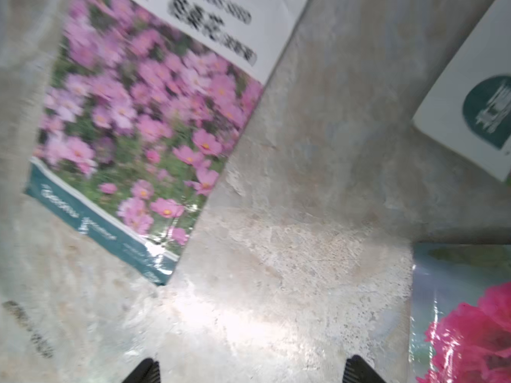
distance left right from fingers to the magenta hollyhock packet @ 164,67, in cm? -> left 4.6
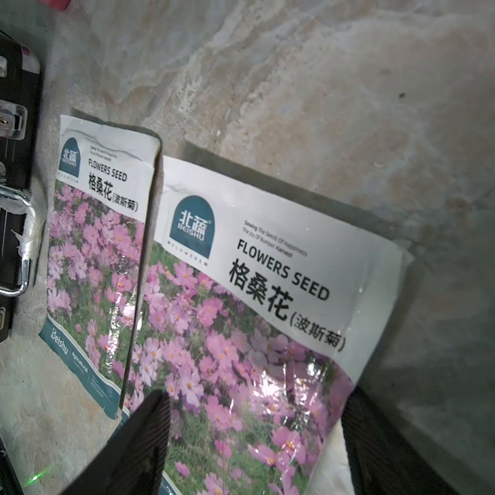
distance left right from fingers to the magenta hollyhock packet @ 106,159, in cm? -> left 8.8
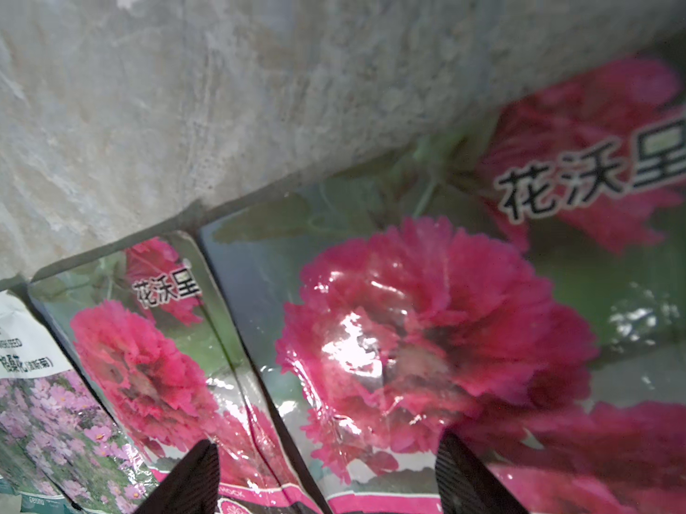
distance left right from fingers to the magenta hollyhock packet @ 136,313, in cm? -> left 6.8
